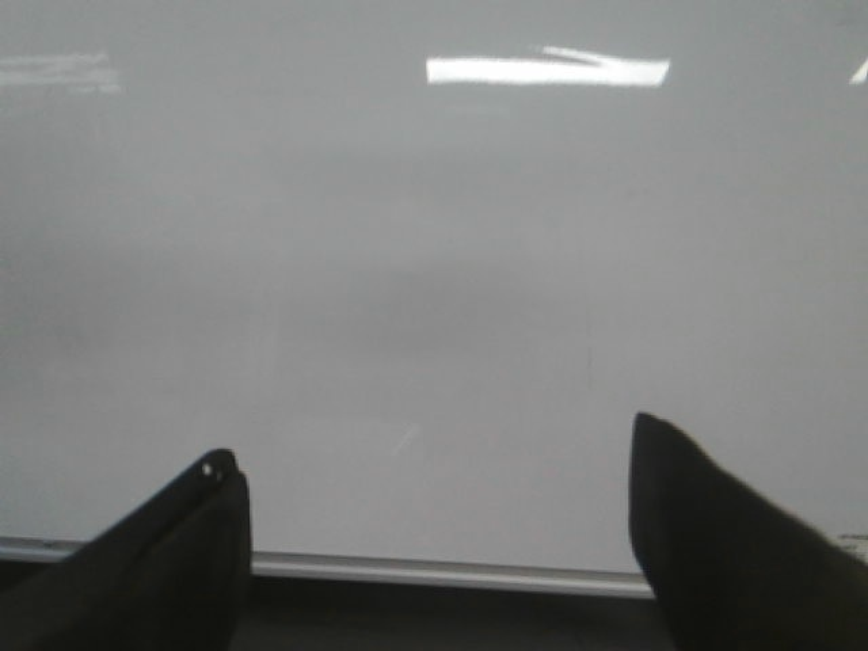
Along the approach direction, how far is the board at (434, 244) past the fingertips?
Answer: 27.2cm.
Side offset from my fingertips to the board at (434, 244)?
Answer: Left: 0.2cm.
